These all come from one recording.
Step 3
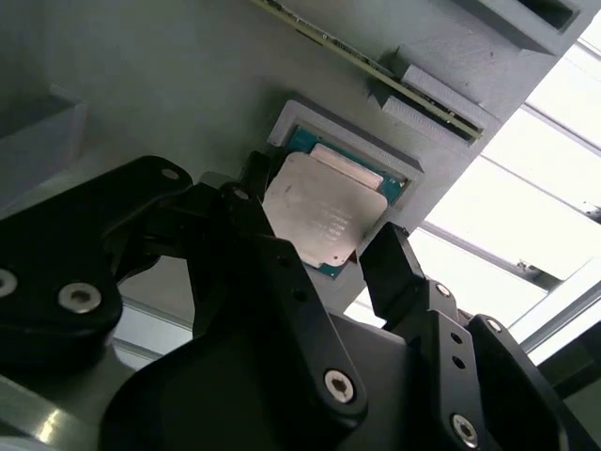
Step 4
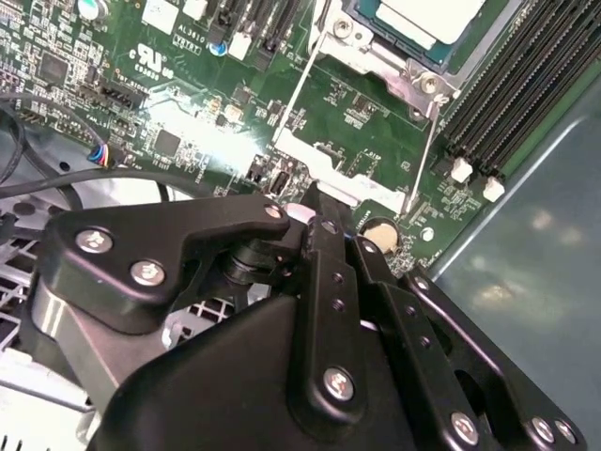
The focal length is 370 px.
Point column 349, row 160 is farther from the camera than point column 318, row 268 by 95 mm.
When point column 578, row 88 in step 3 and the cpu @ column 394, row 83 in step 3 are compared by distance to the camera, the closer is the cpu @ column 394, row 83 in step 3.
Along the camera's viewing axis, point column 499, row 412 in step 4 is 91 mm out.
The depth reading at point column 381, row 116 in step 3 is 138 mm.
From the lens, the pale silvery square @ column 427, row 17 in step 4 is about 153 mm away.
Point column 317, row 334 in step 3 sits 72 mm from the camera.
